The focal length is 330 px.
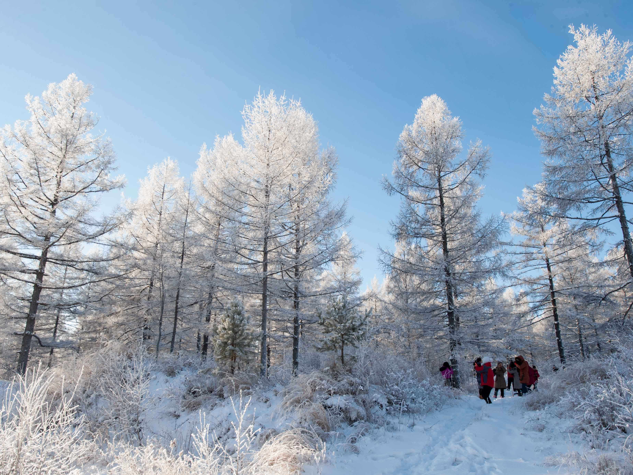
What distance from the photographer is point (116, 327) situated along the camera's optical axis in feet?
61.5

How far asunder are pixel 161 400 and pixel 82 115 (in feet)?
38.0

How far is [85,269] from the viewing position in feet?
40.2

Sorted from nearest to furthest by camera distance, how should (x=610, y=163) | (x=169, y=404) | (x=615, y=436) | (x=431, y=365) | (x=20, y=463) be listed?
1. (x=20, y=463)
2. (x=615, y=436)
3. (x=169, y=404)
4. (x=610, y=163)
5. (x=431, y=365)

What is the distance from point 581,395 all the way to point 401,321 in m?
6.42

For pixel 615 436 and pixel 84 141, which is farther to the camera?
pixel 84 141

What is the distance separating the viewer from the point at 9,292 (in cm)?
1191

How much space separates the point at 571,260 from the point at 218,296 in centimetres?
1614

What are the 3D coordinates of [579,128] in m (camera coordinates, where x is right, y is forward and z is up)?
(8.92, 11.49, 3.69)

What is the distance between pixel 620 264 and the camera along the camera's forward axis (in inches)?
449

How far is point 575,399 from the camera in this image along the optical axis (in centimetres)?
580

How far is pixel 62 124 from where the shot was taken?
40.5 ft

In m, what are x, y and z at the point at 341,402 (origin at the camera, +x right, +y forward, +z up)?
(0.48, 6.40, -3.18)

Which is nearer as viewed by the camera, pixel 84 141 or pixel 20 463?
pixel 20 463

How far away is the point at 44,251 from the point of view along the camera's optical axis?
1181 centimetres

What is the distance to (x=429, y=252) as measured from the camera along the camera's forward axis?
522 inches

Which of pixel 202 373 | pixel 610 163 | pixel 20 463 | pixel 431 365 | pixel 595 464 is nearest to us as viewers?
pixel 20 463

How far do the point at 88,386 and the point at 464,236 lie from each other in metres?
13.0

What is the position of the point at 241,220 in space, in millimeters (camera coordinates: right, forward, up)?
(-2657, 11692, 590)

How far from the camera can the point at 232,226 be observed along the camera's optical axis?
11242 millimetres

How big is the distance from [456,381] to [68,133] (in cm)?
1679

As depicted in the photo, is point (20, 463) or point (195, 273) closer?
point (20, 463)

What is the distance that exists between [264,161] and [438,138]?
7.43 meters
